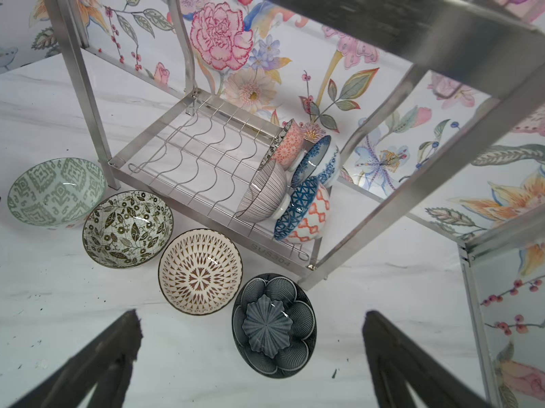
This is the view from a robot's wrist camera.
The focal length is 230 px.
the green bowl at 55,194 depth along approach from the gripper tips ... 0.28 m
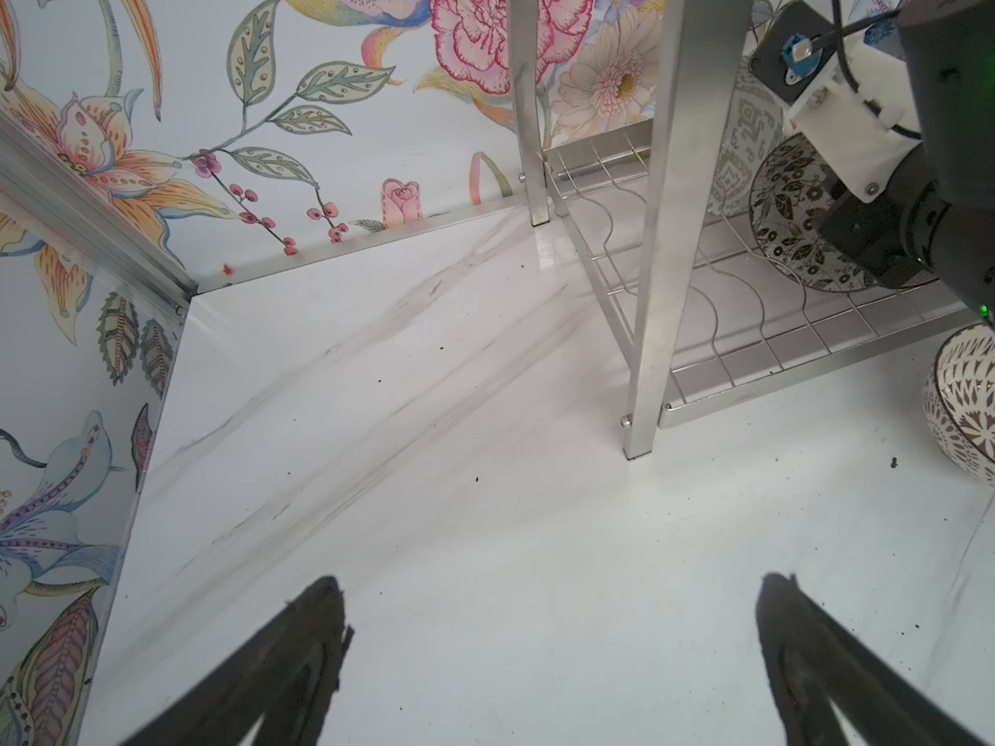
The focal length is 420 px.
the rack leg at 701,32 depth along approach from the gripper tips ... 0.06 m
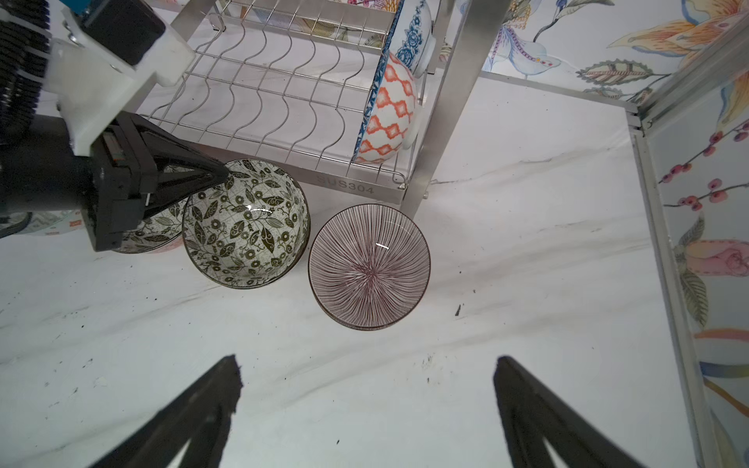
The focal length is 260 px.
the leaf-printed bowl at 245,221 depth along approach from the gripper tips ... 0.20 m
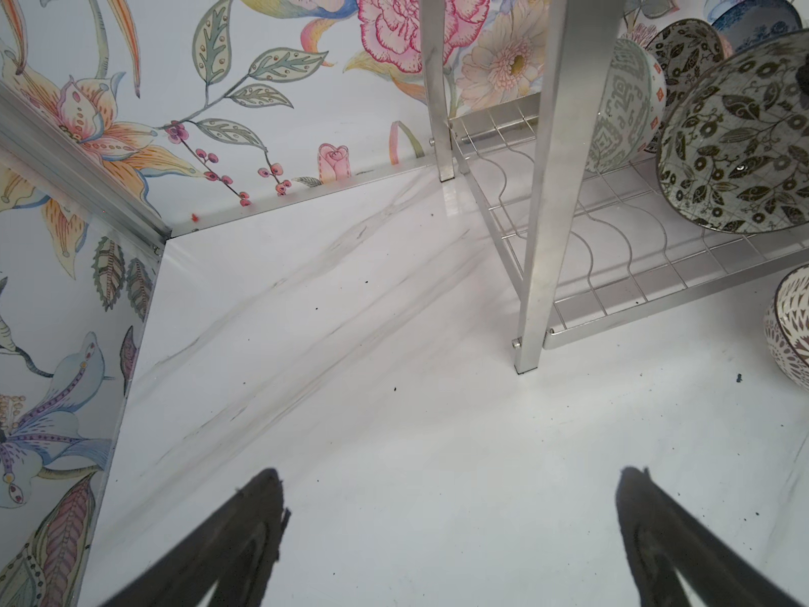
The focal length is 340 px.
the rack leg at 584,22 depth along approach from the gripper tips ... 0.06 m
